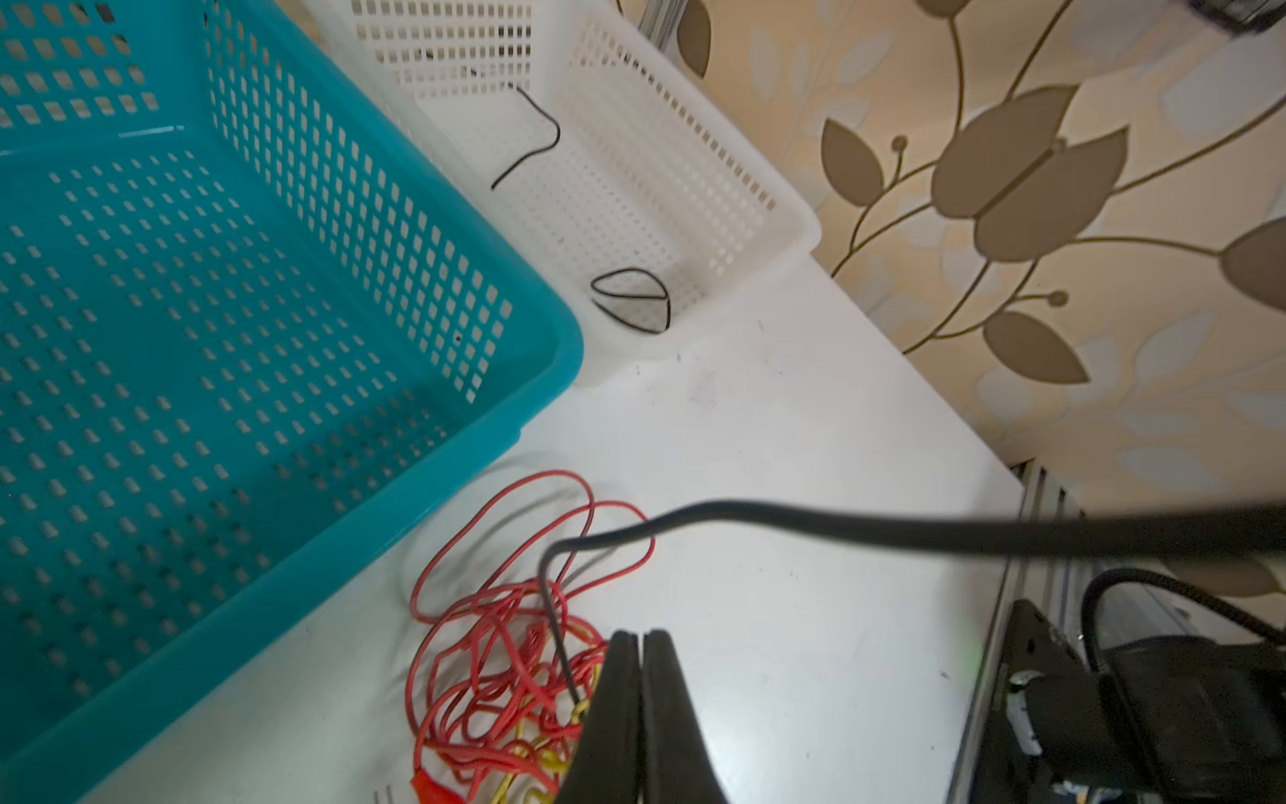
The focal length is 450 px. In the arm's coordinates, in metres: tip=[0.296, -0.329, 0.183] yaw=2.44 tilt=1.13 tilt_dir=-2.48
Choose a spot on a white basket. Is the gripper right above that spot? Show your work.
White basket: pixel (792, 223)
Spot straight below the gripper: (509, 709)
Offset right in the image ≈ 0.167 m
Offset up in the image ≈ 0.319 m
Image right, in the arm's axes = (cos(yaw), sin(yaw)) = (cos(2.44), sin(2.44)) = (-0.764, 0.645)
Image up, in the arm's axes = (-sin(yaw), cos(yaw)) = (-0.645, -0.764)
Move = offset right × image right + offset up × image up = 0.167 × (-0.764, 0.645) + 0.319 × (-0.645, -0.764) = (-0.333, -0.136) m
New position = tip + move = (0.296, -0.329) + (-0.333, -0.136) = (-0.037, -0.465) m
Length of the move = √((-0.333)² + (-0.136)²) = 0.360 m
Lined up (within 0.02 m)? 0.360 ≥ 0.02, so no
